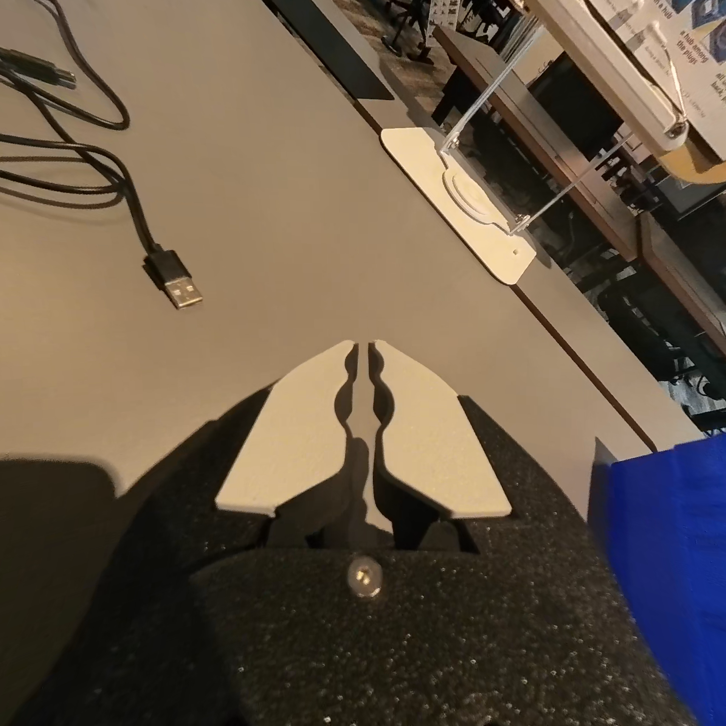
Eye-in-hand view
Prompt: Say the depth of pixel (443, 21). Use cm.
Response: 298.0

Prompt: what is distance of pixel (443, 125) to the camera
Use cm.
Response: 294.9

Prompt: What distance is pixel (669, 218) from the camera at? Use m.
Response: 1.670

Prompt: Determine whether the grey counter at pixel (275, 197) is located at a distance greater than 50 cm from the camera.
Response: no

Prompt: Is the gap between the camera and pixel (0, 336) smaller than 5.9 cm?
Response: no

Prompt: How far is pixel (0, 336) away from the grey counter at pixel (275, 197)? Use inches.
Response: 6.5

